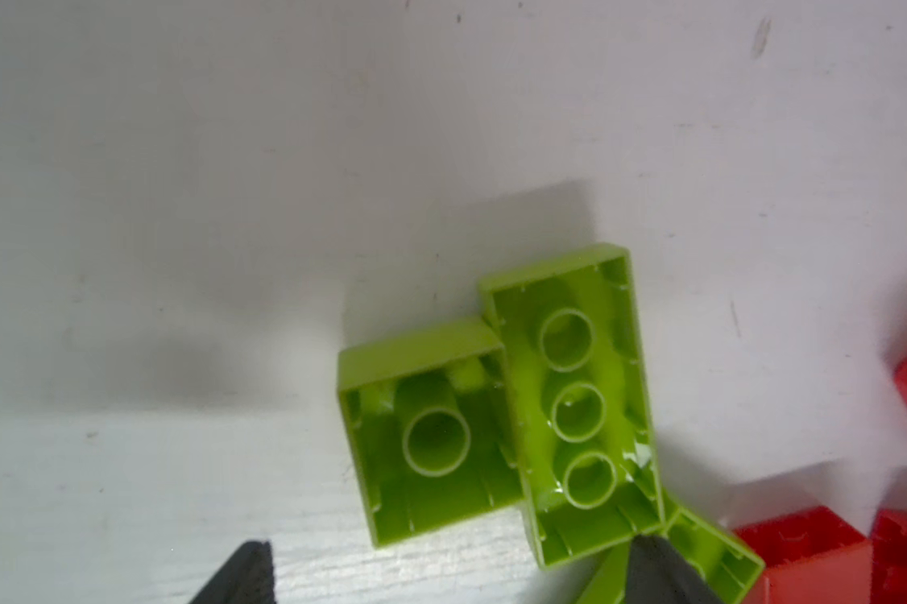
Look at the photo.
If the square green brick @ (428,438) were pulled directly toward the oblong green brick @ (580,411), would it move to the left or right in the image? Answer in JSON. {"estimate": "right"}
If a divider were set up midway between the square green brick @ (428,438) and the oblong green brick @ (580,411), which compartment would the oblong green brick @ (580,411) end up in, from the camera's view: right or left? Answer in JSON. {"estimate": "right"}
